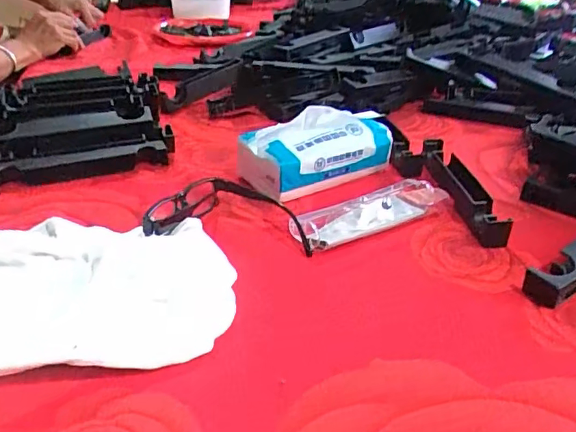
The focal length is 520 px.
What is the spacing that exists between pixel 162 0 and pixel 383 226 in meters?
1.051

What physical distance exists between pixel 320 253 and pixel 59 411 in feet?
0.795

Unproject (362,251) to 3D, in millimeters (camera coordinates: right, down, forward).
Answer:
(68, 33, 474)

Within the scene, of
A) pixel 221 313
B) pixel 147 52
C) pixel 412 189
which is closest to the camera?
pixel 221 313

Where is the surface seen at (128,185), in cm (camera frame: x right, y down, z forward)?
(-18.0, -3.4, 58.7)

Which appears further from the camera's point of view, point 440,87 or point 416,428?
point 440,87

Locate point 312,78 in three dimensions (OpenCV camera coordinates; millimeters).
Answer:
(35, -196, 738)

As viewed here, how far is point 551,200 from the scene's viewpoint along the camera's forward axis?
22.00 inches

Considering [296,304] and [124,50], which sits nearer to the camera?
[296,304]

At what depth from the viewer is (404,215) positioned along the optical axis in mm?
520

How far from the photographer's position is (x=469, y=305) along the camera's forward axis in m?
0.409

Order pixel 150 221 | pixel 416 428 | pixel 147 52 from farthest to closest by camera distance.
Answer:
1. pixel 147 52
2. pixel 150 221
3. pixel 416 428

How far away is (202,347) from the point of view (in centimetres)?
37.0

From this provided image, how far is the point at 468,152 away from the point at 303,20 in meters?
0.529

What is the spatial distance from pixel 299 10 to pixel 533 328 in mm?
836

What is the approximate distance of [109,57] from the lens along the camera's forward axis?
41.08 inches

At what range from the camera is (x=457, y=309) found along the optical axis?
1.333ft

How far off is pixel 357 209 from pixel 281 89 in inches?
12.52

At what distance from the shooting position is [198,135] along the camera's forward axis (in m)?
0.705

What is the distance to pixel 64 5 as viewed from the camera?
3.424 feet

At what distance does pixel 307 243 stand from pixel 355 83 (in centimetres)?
33.6

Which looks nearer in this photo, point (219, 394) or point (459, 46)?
point (219, 394)

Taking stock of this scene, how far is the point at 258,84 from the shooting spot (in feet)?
2.593
